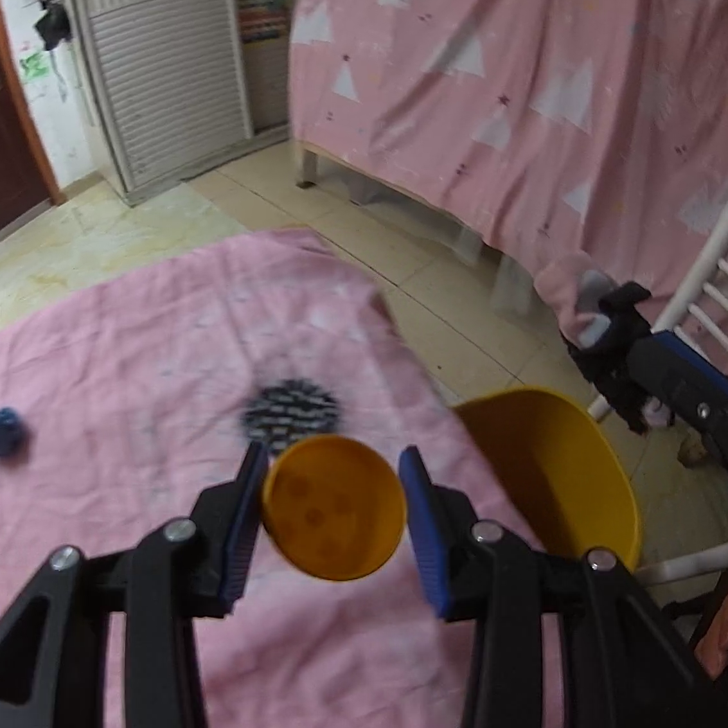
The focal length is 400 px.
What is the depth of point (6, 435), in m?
0.184
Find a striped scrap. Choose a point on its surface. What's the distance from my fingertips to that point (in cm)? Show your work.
Where the fingertips would meet: pixel (332, 467), depth ~ 13.1 cm
Striped scrap: pixel (291, 404), depth ~ 21.4 cm
Forward = object depth - fingertip depth = 21.4 - 13.1 = 8.3 cm
Right of the fingertips ~ -2.2 cm
Down from the fingertips ~ -1.3 cm
Straight-line distance = sqrt(forward**2 + right**2 + down**2) = sqrt(8.3**2 + (-2.2)**2 + (-1.3)**2) = 8.7 cm
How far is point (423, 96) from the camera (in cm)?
102.0
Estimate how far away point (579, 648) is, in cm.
4.9
